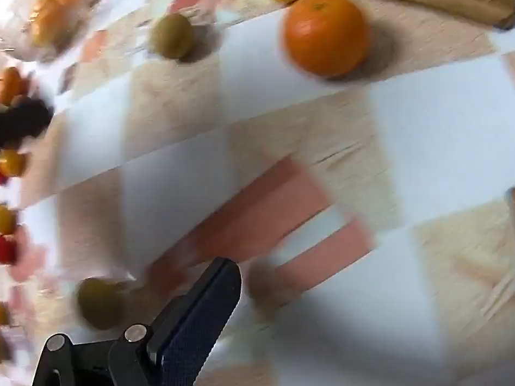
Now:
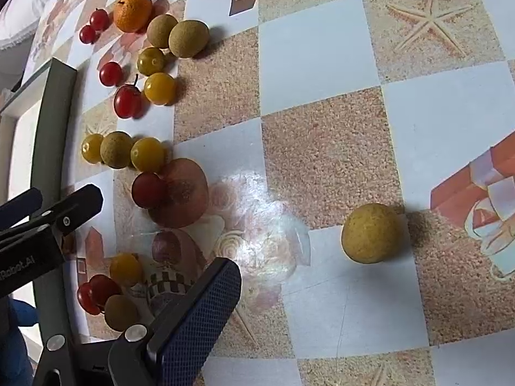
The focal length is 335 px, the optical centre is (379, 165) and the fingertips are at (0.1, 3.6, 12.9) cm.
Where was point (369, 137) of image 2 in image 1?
[109, 215]
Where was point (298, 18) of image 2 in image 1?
[89, 100]
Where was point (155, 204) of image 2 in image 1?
[7, 261]
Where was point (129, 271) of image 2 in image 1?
out of view
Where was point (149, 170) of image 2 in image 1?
[3, 233]
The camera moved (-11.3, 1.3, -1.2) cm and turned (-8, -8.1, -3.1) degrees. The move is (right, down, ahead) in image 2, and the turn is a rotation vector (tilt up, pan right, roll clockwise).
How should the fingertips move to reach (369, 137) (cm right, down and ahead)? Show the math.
Match in image 1: (109, 215)
Lens distortion: too large to triangulate
Estimated depth ~ 15.9 cm
Right of the camera = (x - centre x) * depth / focal length = (369 - 379) * 15.9 / 335 = -0.5 cm
Down from the camera = (y - centre y) * depth / focal length = (137 - 165) * 15.9 / 335 = -1.3 cm
From the fingertips = (right, down, depth) - fingertips = (-0.5, -1.3, 15.9) - (0.1, 3.6, 12.9) = (-0.6, -4.9, 3.0) cm
Between the fingers? no
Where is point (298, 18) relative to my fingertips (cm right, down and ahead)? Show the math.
Match in image 1: (89, 100)
Lens distortion: too large to triangulate
Estimated depth ~ 18.1 cm
Right of the camera ~ -4.8 cm
Down from the camera ~ -8.7 cm
From the fingertips = (right, down, depth) - fingertips = (-4.8, -8.7, 18.1) - (0.1, 3.6, 12.9) = (-4.9, -12.3, 5.2) cm
Between the fingers? no
